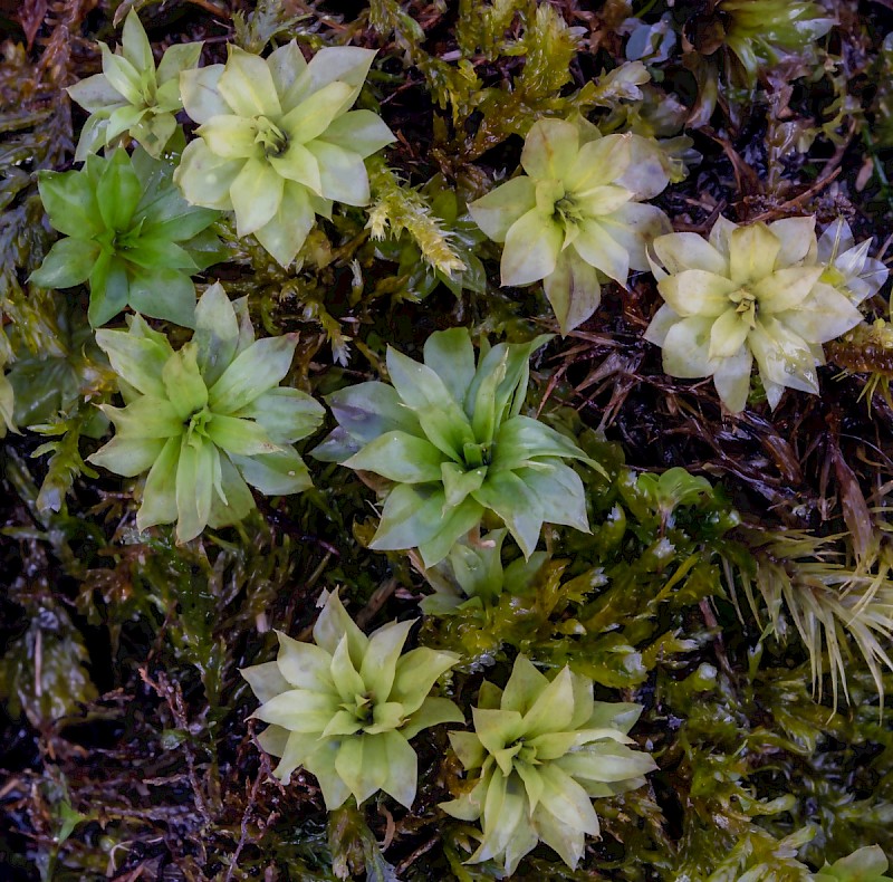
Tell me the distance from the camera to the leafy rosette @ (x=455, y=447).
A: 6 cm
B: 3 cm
A
